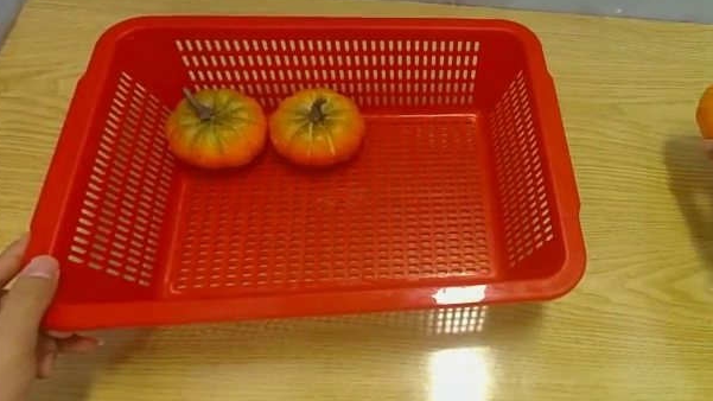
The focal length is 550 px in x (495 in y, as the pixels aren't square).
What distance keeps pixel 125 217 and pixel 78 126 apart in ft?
0.253

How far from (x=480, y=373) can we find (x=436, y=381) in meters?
0.034

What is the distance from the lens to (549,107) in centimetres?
40.5

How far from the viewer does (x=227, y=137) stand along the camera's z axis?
18.76 inches

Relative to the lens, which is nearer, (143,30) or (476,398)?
(476,398)

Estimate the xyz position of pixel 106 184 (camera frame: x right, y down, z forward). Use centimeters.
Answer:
(-17.2, -1.4, 43.6)

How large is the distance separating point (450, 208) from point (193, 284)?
0.707 ft

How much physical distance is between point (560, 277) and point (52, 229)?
319mm

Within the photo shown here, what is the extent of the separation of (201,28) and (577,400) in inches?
17.20

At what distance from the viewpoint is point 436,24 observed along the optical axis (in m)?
0.443

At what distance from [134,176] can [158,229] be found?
50 mm

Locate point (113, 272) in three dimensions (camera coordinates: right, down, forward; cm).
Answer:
(-16.2, 5.4, 42.9)

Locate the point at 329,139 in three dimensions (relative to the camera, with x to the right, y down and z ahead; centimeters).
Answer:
(-2.1, -5.6, 46.8)

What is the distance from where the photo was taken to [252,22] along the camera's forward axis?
0.464 meters

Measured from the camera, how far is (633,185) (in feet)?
1.589

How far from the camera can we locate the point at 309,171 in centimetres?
50.8

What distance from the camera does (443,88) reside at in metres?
0.531

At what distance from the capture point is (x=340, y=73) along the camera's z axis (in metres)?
0.527

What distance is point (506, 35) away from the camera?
442 millimetres
